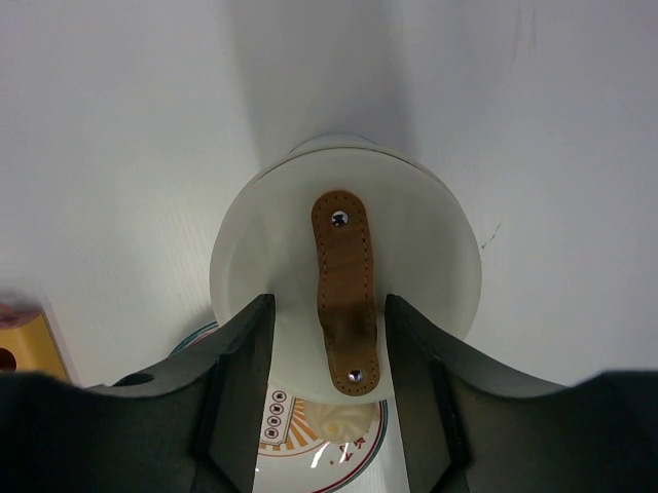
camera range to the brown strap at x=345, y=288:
6in.
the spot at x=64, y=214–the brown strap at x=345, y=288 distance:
11in.
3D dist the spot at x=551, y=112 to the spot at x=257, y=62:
8in.
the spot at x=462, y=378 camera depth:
3in.
